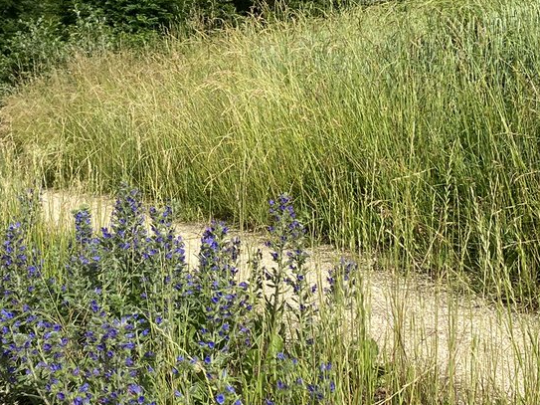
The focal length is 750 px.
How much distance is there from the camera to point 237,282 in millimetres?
3136

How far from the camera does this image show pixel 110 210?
487 centimetres

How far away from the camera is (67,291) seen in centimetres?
310

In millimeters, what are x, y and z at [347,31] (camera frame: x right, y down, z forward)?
(665, -1496, 6638)

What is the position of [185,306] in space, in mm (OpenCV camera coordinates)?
(-294, 359, 2591)

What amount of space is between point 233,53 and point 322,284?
4061 millimetres

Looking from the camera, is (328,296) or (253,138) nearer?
(328,296)

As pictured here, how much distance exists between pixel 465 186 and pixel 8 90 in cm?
885

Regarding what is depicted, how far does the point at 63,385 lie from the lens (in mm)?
2265

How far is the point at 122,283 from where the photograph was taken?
316 centimetres

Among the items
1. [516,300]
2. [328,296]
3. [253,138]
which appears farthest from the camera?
[253,138]

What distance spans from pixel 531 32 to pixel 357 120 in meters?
1.13

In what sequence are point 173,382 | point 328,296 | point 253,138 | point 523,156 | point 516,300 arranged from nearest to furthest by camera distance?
point 173,382 < point 328,296 < point 516,300 < point 523,156 < point 253,138

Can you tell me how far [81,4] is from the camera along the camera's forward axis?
2080cm

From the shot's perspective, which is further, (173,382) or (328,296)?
(328,296)

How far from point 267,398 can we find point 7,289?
4.47 ft

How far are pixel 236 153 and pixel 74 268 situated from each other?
2.63 meters

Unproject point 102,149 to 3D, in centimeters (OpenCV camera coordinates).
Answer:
(-157, -50, 693)

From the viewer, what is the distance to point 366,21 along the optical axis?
22.2 feet

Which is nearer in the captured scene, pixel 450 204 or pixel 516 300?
pixel 516 300

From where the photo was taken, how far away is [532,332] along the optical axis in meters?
2.06

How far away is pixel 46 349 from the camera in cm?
256

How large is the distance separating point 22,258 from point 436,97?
265 cm
